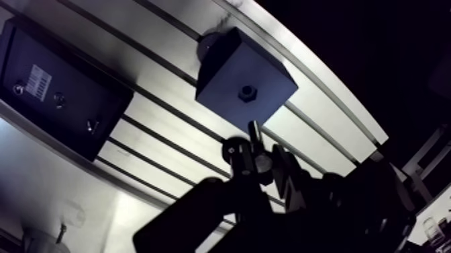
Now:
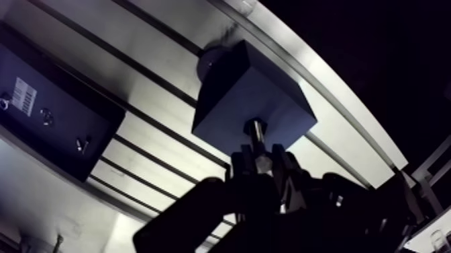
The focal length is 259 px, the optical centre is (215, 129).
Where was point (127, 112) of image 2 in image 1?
[135, 93]
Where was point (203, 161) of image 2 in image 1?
[202, 137]
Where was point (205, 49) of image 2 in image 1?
[203, 35]
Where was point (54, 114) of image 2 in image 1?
[66, 97]
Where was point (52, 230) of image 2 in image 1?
[55, 219]
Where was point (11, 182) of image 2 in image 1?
[18, 171]
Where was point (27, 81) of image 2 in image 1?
[42, 68]
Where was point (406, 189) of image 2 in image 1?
[398, 184]
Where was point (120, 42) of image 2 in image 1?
[131, 30]
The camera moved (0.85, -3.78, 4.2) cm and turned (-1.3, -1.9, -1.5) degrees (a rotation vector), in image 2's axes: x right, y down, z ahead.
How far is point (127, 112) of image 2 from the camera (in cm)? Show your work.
In image 1: (135, 93)
Lens distortion: small
With the camera's turn undone = (135, 93) rotated by (1.3, 1.9, 1.5) degrees = (145, 85)
Parallax in y = 85 - 112 = -27 px
Pixels from centre = 85 - 129 = -44 px
Depth = (focal length · move down - pixels from centre · move ahead) / parallax = (259 · (-3.78) - (-44) · 4.2) / (-27) = (-979.02 - (-184.8)) / (-27) = -794.22 / (-27) = 29.4 cm
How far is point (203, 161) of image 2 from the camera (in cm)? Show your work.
In image 1: (202, 137)
Lens distortion: small
With the camera's turn undone = (202, 137) rotated by (1.3, 1.9, 1.5) degrees = (210, 131)
Parallax in y = 131 - 161 = -30 px
Pixels from centre = 131 - 129 = 2 px
Depth = (focal length · move down - pixels from centre · move ahead) / parallax = (259 · (-3.78) - 2 · 4.2) / (-30) = (-979.02 - 8.4) / (-30) = -987.42 / (-30) = 32.9 cm
